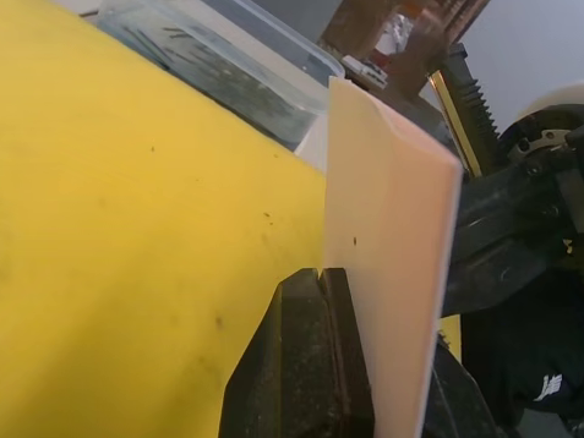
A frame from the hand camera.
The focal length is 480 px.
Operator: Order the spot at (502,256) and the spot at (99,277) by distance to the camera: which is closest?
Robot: spot at (502,256)
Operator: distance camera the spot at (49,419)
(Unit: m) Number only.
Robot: 0.16
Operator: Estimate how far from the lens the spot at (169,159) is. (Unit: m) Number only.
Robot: 0.31
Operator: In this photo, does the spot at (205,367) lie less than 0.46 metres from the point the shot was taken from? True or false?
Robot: True.
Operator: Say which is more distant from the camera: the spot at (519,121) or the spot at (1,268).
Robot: spot at (1,268)
